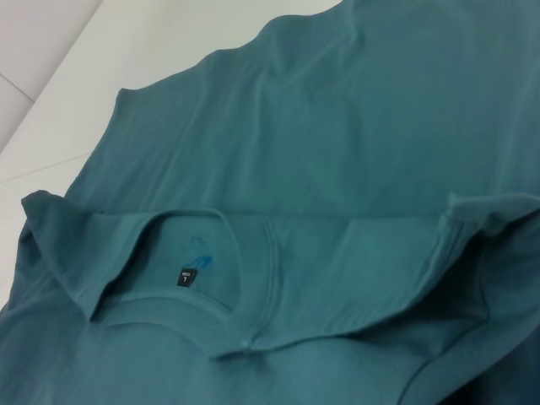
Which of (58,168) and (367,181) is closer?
(367,181)

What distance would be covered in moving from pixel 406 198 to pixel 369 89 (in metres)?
0.115

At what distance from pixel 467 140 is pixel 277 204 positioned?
134 mm

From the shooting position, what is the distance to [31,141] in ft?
2.743

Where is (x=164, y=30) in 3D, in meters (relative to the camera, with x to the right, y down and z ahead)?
(-0.164, -0.258, 0.763)

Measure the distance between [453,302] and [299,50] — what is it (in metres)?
0.316

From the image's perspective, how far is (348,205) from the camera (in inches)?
12.99

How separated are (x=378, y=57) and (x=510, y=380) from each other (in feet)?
0.878

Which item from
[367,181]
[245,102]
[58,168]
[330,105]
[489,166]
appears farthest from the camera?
[58,168]

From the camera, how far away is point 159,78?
2.178ft

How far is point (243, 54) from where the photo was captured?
0.515m

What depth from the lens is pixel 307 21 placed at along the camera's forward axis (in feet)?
1.602

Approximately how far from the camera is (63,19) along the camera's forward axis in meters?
1.024

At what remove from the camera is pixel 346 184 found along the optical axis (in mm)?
341

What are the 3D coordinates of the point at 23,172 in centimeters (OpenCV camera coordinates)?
(-37.4, -4.8, 76.7)

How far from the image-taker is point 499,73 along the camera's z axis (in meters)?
0.324

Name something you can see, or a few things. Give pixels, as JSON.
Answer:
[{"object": "folded-over collar", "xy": [210, 278]}, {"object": "label", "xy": [186, 278]}]

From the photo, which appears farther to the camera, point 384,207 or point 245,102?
point 245,102
